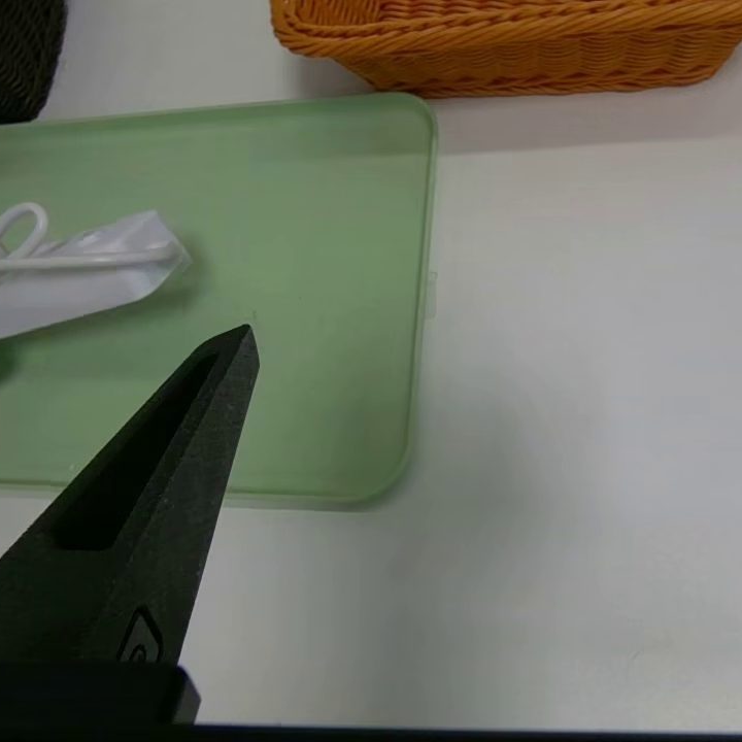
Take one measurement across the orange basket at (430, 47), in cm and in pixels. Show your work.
Actual span ≈ 25.1 cm
Opposite edges: (288, 48), (734, 48)
Span in the image = 734 − 288 = 446 px
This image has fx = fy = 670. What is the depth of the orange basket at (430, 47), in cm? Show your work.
Depth = focal length × actual span ÷ span in the image = 670 × 25.1 ÷ 446 = 37.7 cm
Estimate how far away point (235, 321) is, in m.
0.41
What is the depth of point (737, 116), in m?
0.40
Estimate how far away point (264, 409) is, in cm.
38.6
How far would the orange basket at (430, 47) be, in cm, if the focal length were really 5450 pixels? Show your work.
Depth = focal length × actual span ÷ span in the image = 5450 × 25.1 ÷ 446 = 306.7 cm
